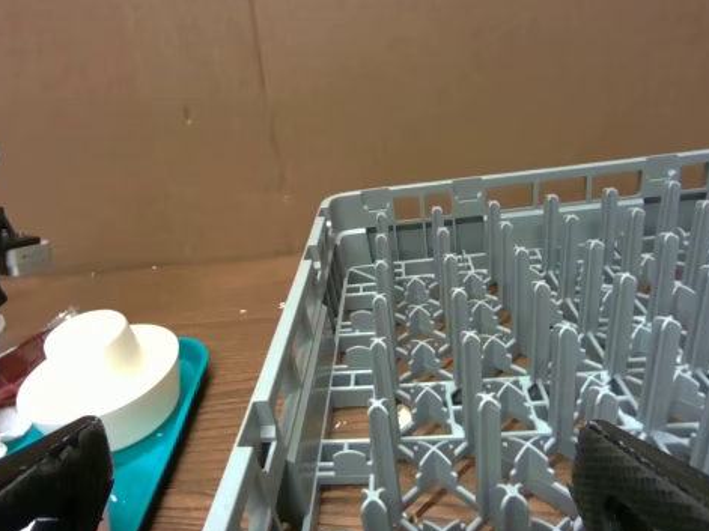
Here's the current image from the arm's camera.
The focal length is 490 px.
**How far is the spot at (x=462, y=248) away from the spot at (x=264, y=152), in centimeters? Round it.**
27 centimeters

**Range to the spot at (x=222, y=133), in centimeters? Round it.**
59 centimeters

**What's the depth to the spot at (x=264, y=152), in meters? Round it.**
0.60 meters

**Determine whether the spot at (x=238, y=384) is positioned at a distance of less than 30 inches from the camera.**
yes

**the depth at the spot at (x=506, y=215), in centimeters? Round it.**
49 centimeters

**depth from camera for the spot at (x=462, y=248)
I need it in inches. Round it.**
21 inches

